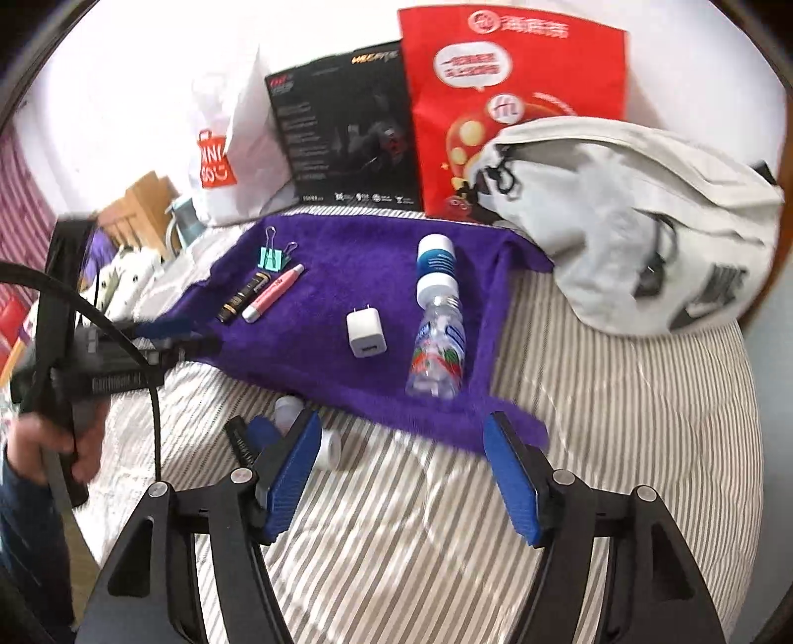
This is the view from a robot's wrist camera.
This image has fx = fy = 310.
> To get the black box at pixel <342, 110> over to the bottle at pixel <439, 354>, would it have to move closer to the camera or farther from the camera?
closer
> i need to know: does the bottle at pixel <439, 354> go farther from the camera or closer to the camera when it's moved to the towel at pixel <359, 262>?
farther
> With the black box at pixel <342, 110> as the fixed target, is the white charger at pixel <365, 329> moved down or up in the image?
up
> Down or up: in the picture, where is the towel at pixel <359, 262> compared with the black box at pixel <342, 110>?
down
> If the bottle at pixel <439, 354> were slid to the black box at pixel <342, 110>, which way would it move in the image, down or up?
up
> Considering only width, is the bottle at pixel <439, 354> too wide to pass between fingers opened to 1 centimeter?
Yes.
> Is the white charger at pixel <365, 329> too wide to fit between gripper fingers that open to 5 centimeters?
No.
